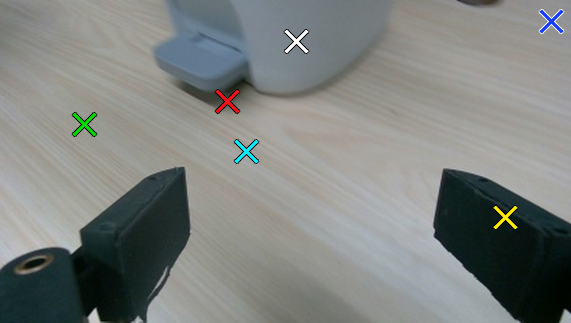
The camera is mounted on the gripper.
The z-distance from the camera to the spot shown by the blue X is 0.272 meters.
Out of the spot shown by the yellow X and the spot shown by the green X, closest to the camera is the spot shown by the yellow X.
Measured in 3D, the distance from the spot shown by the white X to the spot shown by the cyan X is 0.076 meters.
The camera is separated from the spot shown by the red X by 0.217 meters.
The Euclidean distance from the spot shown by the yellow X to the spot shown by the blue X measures 0.319 meters.
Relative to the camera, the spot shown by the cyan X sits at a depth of 0.188 meters.
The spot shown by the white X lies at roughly 0.182 meters from the camera.
